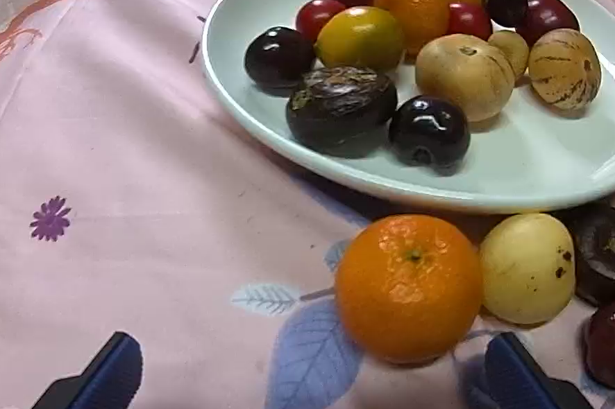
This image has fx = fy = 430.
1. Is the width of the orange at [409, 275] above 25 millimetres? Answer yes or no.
Yes.
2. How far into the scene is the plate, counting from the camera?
Roughly 175 millimetres from the viewpoint.
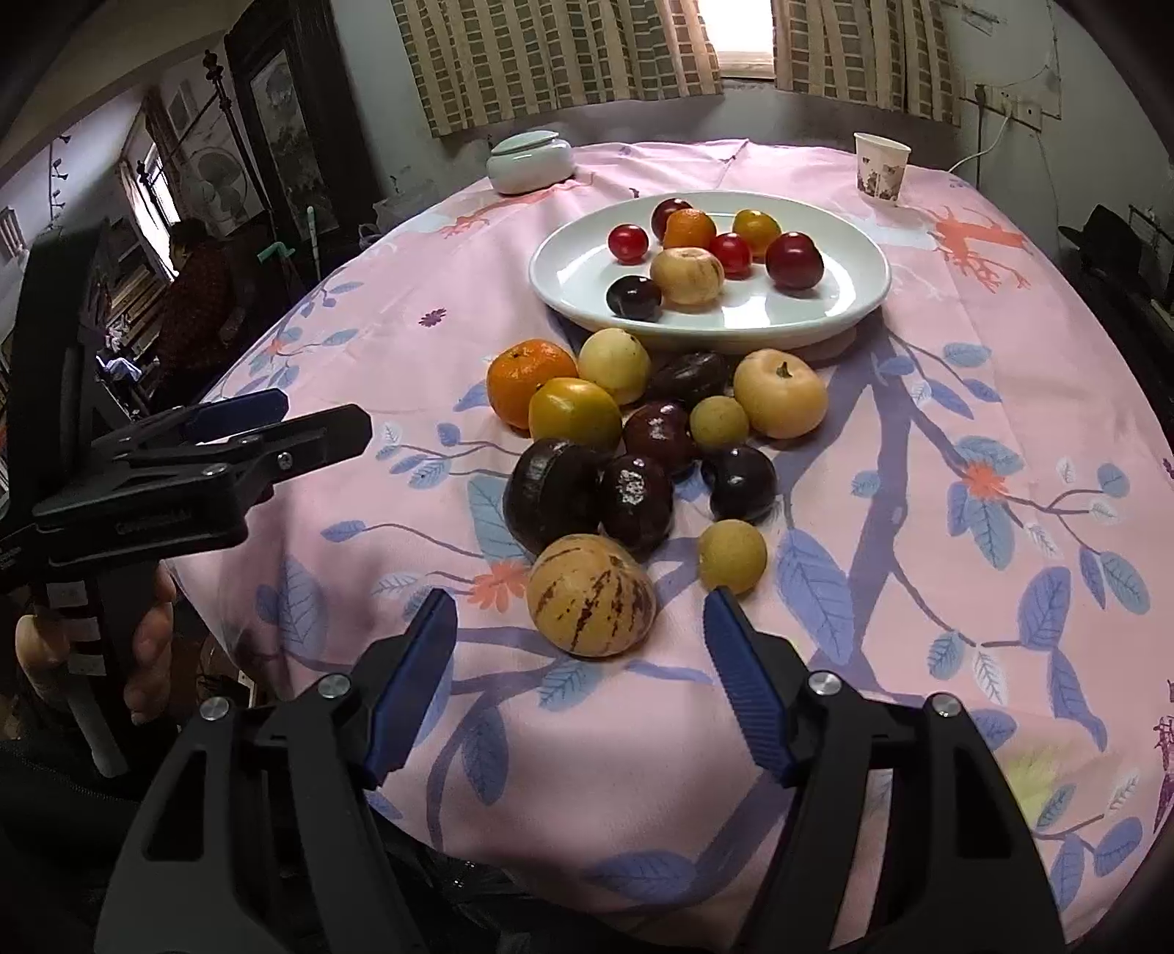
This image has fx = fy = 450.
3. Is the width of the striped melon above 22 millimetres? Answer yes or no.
Yes.
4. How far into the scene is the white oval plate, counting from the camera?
Roughly 325 millimetres from the viewpoint.
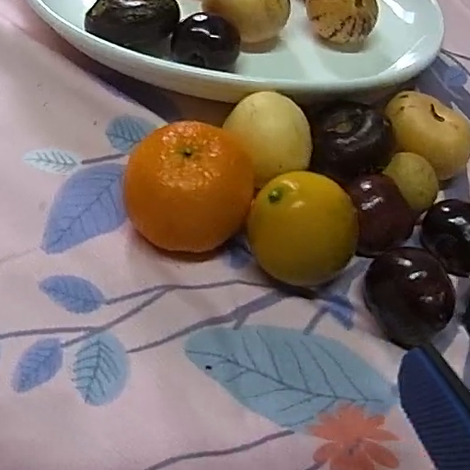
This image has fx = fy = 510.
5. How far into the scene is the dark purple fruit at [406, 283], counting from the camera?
Roughly 156 millimetres from the viewpoint.
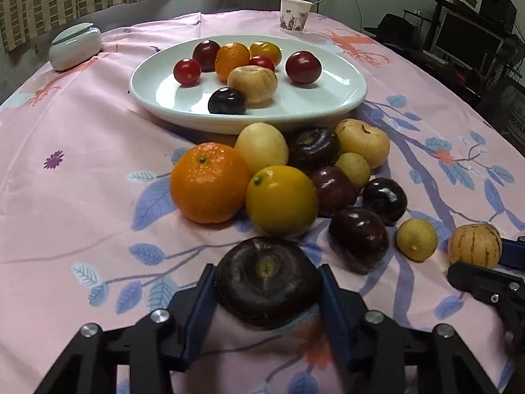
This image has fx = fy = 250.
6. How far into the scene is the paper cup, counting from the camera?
Roughly 412 millimetres from the viewpoint.
